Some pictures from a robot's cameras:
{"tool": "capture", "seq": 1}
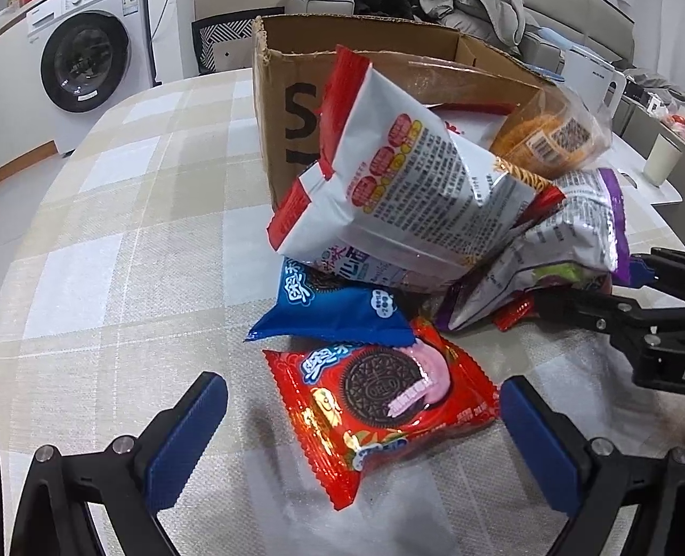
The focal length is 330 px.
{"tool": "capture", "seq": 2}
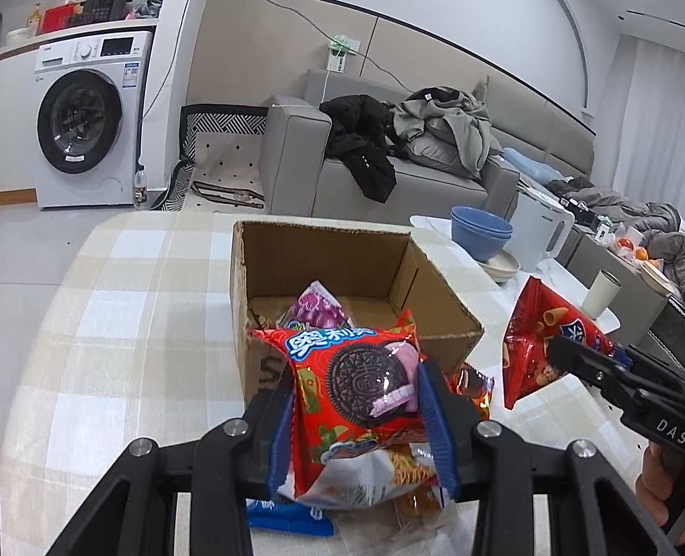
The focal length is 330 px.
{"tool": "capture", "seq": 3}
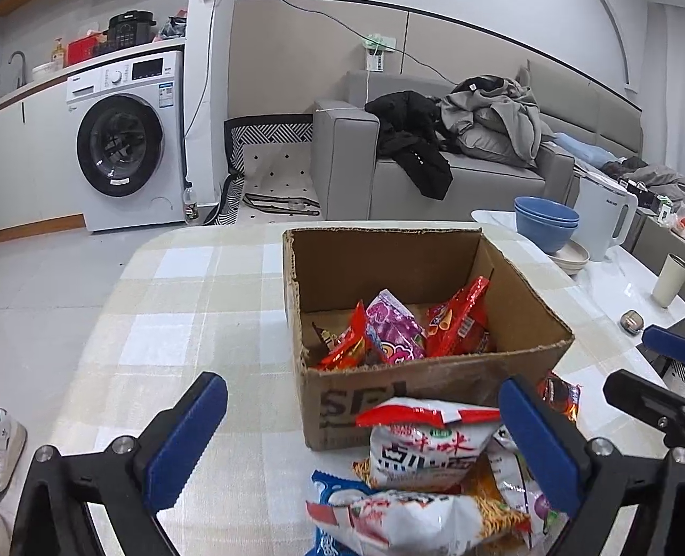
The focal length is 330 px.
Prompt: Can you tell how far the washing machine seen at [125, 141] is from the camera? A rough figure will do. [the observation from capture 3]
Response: 53 in

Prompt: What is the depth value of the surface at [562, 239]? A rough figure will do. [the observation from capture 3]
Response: 26 in

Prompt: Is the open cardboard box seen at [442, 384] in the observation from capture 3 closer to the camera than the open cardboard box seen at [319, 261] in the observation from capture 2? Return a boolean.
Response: true

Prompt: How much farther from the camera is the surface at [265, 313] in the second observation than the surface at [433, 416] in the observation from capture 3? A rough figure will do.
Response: 9 in

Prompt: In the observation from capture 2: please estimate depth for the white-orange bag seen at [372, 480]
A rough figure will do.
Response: 7 in

